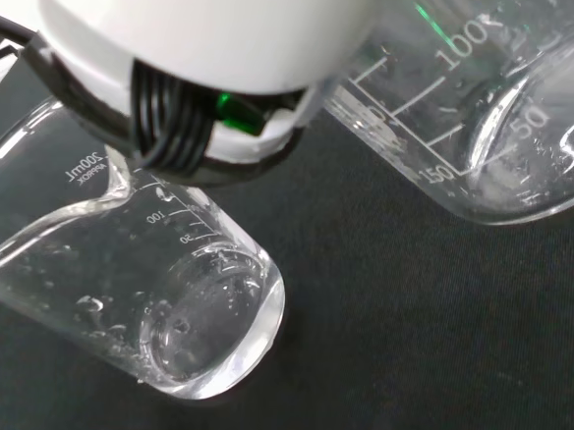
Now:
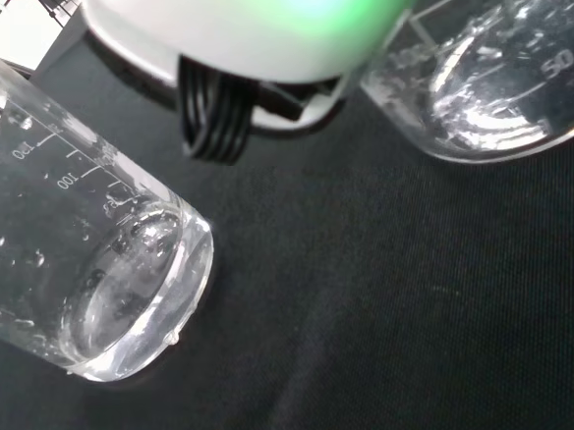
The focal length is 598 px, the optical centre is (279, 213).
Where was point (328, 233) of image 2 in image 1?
[400, 303]
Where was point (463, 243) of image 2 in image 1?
[525, 343]
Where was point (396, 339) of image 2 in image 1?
[468, 413]
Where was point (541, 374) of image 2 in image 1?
out of view
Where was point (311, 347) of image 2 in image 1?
[390, 404]
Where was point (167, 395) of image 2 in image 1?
[250, 421]
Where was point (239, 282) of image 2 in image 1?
[313, 329]
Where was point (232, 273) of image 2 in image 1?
[305, 319]
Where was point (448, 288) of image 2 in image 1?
[513, 378]
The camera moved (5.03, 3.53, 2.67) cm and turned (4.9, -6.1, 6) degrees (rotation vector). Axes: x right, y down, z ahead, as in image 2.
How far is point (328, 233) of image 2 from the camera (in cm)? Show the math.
Match in image 1: (400, 303)
Lens distortion: small
With the camera's turn undone = (400, 303) rotated by (-4.9, 6.1, -6) degrees = (482, 342)
Shift in x = 482 - 328 = 154 px
Pixels from centre = 482 - 279 = 203 px
Depth = (focal length * move right - pixels from centre * move ahead) / shift = (598 * 5.03 - 203 * 2.67) / 154 = (3007.94 - 542.01) / 154 = 2465.93 / 154 = 16.0 cm
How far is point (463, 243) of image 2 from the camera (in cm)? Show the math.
Match in image 1: (525, 343)
Lens distortion: small
With the camera's turn undone = (525, 343) rotated by (-4.9, 6.1, -6) degrees = (626, 374)
Shift in x = 626 - 463 = 163 px
Pixels from centre = 626 - 279 = 347 px
Depth = (focal length * move right - pixels from centre * move ahead) / shift = (598 * 5.03 - 347 * 2.67) / 163 = (3007.94 - 926.49) / 163 = 2081.45 / 163 = 12.8 cm
